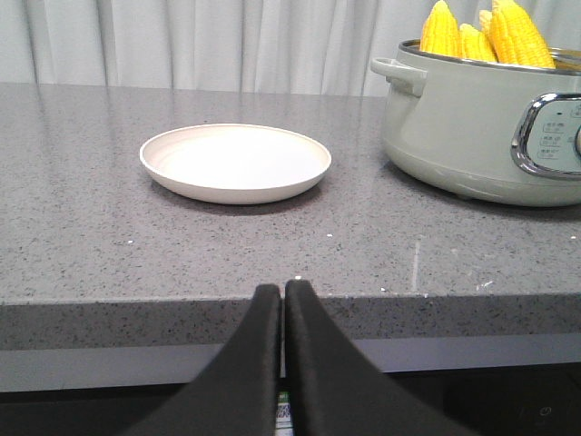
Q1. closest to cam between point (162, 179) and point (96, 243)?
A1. point (96, 243)

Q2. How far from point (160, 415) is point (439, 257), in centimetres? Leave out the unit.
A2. 32.4

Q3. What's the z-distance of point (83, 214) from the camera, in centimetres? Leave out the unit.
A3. 38.6

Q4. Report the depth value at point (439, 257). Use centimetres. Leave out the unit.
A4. 35.4

